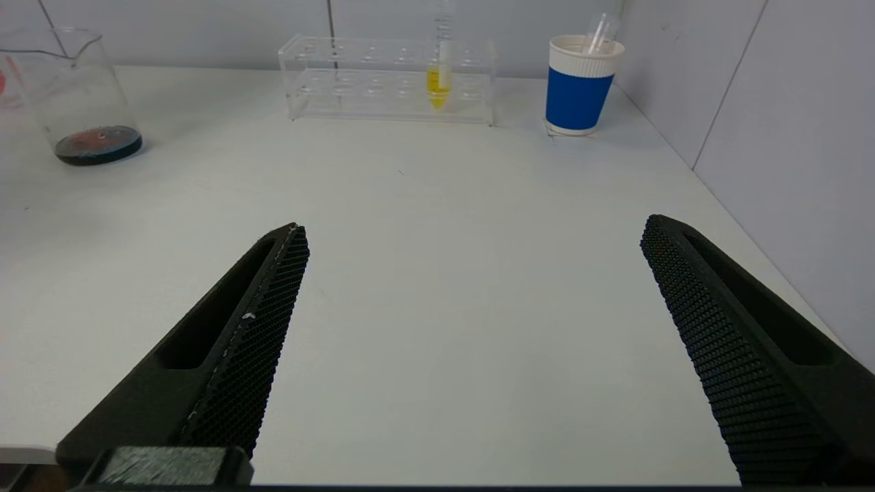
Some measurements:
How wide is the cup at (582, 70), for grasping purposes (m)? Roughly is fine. 0.06 m
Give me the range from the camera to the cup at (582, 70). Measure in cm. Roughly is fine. 45 cm
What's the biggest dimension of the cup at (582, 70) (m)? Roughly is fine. 0.11 m
